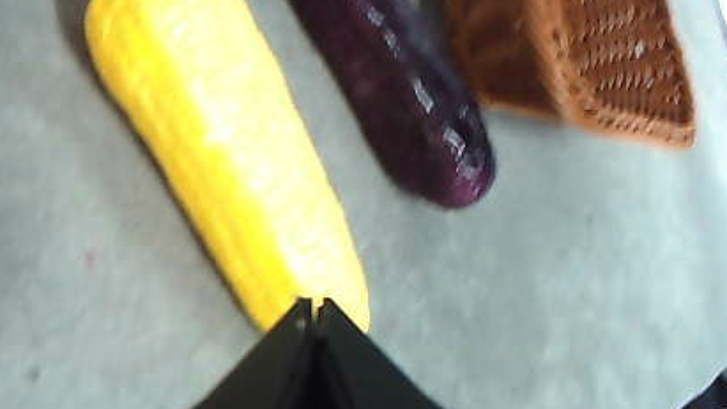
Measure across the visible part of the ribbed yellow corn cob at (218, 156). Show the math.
Actual size ≈ 4.2 cm
Edge pixels: (171, 183), (298, 113)
Size in the image = sqrt((298 - 171)^2 + (183 - 113)^2) = 145 px
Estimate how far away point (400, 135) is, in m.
0.311
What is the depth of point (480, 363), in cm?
34.6
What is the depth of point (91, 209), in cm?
21.6
